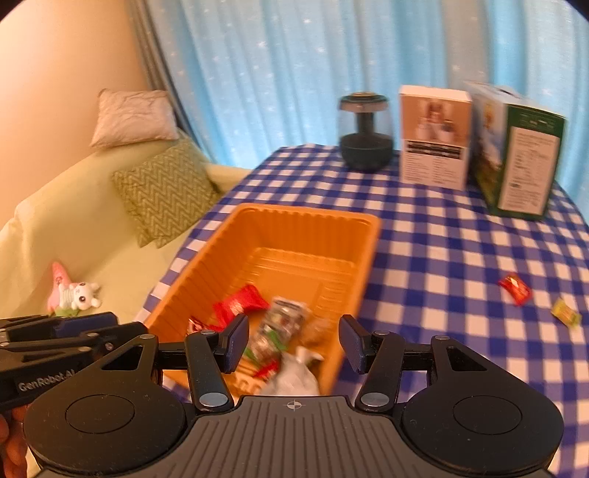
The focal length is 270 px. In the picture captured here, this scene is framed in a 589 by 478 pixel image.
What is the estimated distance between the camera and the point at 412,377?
9.41 inches

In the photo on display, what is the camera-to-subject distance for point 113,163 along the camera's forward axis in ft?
3.305

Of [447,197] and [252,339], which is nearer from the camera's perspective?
[252,339]

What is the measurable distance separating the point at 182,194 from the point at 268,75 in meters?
0.619

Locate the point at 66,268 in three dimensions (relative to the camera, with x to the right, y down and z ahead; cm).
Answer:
(-103.4, 6.2, 93.6)

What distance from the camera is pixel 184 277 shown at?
32.1cm

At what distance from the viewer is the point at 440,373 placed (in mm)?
63

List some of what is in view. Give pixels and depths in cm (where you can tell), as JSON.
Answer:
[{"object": "orange tray", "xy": [368, 250], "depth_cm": 30.3}, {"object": "clear green-and-white packet", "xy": [282, 323]}, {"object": "yellow candy", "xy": [565, 312]}, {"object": "pink toy", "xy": [70, 292], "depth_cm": 84.1}, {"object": "red candy", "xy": [514, 288], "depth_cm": 27.2}]

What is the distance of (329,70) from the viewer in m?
0.727

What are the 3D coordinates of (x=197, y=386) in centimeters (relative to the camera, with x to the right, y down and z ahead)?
(-2.4, 3.3, 6.1)

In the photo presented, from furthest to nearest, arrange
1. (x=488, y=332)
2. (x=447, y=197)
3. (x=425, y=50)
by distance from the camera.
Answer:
(x=425, y=50), (x=447, y=197), (x=488, y=332)

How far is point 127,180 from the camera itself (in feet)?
3.300

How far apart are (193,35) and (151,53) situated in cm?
38.2

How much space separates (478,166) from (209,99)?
1.217 m

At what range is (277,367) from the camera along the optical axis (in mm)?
257

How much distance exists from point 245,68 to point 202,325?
1016 millimetres

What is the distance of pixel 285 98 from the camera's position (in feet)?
2.955

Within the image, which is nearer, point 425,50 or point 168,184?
point 425,50
